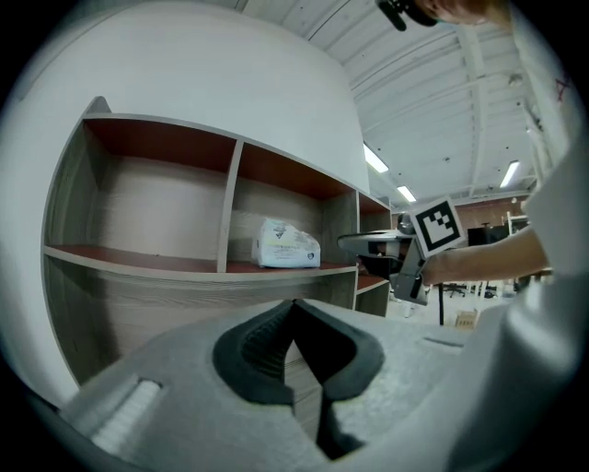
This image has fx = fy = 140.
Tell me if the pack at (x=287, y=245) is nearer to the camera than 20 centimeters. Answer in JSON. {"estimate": false}
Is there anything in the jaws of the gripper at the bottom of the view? No, the jaws look empty.
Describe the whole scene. A gripper with dark jaws points towards a grey wood-grain shelf unit with reddish-brown inner surfaces, and a white package sits in one of its compartments. On the right, an arm reaches in with a second device that carries a square black-and-white marker. Behind it is a large room with a white ceiling and bright strip lights.
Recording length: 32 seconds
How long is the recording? 32 seconds
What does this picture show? A fisheye view from a gripper facing a wooden shelf unit with a white plastic package on it, while a person's arm holds another device with a black-and-white marker nearby.
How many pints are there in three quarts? Six pints
